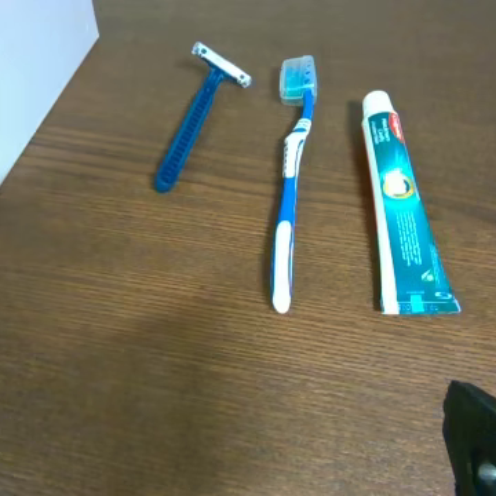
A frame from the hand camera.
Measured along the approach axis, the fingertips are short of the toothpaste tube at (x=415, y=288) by 4 inches.
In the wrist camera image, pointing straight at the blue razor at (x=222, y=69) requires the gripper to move up.
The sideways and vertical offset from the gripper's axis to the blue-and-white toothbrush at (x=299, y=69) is 2 inches right and 2 inches up.
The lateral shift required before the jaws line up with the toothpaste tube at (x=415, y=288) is 4 inches right.
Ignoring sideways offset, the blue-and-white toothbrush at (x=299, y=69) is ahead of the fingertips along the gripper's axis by 10 inches.
